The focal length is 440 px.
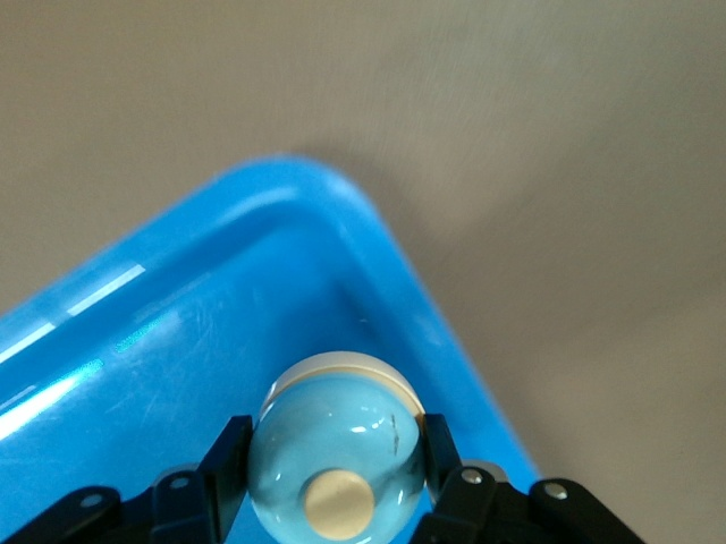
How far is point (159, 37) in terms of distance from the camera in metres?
0.164

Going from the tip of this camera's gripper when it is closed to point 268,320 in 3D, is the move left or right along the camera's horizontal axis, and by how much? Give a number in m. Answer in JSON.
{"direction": "left", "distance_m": 0.029}

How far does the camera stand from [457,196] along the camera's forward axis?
0.180 metres

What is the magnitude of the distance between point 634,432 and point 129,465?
0.225m

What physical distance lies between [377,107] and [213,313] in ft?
0.345

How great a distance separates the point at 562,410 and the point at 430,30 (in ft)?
0.561

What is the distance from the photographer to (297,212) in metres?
0.156

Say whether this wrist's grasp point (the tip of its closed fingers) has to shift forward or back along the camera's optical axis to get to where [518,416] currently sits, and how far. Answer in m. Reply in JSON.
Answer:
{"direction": "forward", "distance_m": 0.032}

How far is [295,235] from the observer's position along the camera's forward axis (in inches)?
6.88

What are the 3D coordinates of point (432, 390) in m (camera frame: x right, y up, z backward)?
(0.025, -0.044, -0.164)

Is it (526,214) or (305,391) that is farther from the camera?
(526,214)

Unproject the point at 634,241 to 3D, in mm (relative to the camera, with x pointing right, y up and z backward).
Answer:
(115, 14, -187)

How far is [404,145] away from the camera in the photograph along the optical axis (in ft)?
0.575

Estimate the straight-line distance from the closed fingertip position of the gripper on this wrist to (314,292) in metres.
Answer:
0.055

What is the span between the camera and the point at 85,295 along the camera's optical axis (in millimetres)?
142

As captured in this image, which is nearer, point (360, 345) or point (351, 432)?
point (351, 432)

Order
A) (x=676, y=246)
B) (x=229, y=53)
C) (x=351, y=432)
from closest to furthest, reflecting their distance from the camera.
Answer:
(x=351, y=432)
(x=229, y=53)
(x=676, y=246)

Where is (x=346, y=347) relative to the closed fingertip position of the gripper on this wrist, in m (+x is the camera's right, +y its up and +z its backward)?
(0.003, 0.029, -0.020)

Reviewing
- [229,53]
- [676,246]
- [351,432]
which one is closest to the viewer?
[351,432]

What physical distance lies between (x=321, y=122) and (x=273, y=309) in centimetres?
7.7

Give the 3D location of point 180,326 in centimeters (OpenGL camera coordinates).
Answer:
(-7.5, -2.2, -17.7)

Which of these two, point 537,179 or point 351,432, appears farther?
point 537,179

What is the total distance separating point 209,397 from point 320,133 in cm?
11.7

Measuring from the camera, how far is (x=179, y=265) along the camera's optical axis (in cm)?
15.4

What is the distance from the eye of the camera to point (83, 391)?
7.05 inches

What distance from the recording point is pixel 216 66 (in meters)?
0.167

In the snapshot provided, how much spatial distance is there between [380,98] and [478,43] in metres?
0.044
